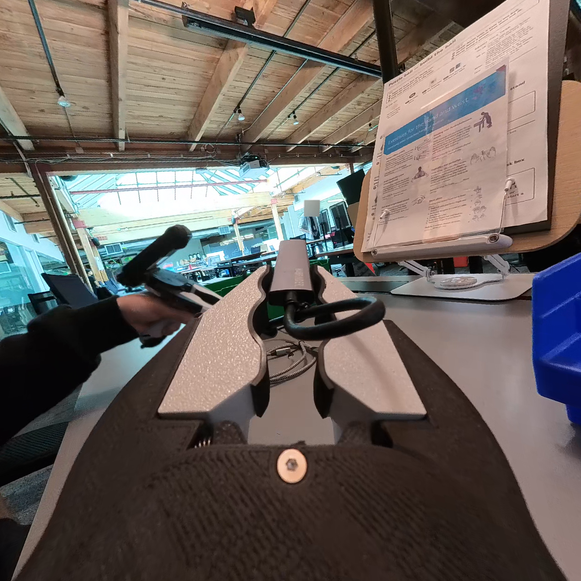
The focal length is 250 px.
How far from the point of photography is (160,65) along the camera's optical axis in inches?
127.22

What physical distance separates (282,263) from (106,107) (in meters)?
5.19

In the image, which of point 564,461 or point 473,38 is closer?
point 564,461

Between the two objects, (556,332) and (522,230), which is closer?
(556,332)

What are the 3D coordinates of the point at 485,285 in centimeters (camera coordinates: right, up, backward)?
(36.4, 1.0, -47.0)

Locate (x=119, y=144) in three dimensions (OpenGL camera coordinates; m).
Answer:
(-2.961, 2.519, -4.368)

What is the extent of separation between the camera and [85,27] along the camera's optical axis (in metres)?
2.55

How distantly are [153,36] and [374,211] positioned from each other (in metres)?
3.88

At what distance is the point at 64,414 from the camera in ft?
5.12

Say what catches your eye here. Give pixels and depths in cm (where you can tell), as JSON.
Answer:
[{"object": "blue bin", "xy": [563, 331], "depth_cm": 16.8}, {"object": "short black looped cable", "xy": [336, 315]}, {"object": "slim grey adapter block", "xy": [290, 267], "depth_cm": 14.7}]

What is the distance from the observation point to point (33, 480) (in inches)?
52.13

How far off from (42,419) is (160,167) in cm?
471.2

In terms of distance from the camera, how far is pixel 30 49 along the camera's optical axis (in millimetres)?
2635

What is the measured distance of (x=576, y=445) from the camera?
0.15 metres

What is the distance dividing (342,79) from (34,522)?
19.165ft

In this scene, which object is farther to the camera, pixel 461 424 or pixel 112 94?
pixel 112 94

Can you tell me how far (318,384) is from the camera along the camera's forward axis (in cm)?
7.7

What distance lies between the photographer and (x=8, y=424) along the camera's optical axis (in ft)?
0.99
